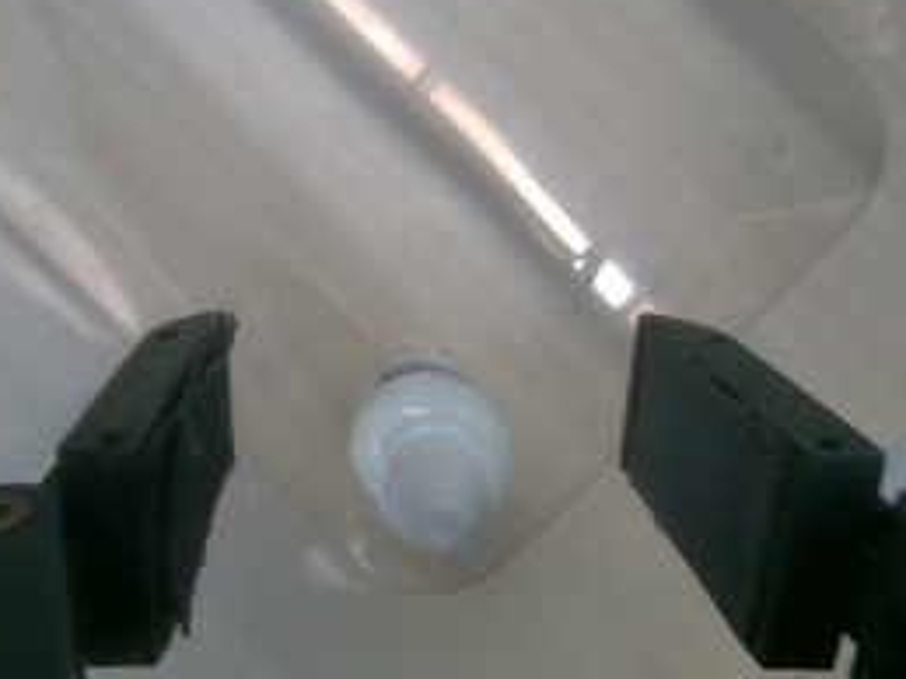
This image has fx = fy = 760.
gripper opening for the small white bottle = 0.03 m
